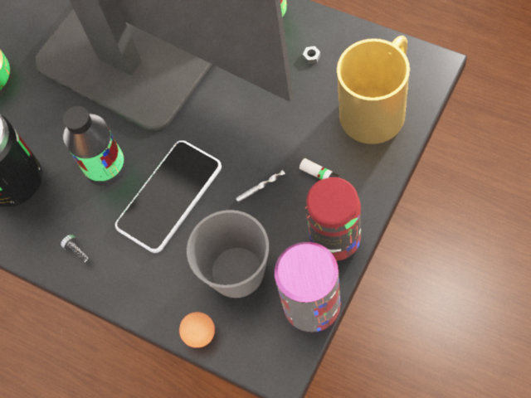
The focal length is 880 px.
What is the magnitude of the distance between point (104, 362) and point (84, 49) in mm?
876

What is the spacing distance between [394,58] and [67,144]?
1.311ft

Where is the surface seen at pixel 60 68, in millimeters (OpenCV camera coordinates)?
(-274, -175, 1177)

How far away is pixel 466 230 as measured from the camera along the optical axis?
1901 mm

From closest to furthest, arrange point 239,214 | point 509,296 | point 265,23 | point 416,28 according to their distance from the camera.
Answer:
point 265,23
point 239,214
point 509,296
point 416,28

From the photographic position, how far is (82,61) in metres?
1.178

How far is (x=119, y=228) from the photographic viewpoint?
1074mm

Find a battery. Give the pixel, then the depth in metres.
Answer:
[317,170], 1.073 metres

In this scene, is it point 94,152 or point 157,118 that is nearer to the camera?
point 94,152

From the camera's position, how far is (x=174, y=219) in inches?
42.18

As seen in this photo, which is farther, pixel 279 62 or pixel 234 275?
pixel 234 275

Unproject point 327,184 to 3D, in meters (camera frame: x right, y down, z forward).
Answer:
(0.067, -0.016, 0.953)

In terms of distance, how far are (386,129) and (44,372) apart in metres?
1.105

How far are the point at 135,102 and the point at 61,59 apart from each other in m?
0.129

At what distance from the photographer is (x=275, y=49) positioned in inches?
36.66

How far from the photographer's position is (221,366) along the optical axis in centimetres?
99.9

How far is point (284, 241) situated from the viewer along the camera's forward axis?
105.4cm

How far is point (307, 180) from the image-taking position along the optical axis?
108.4 centimetres
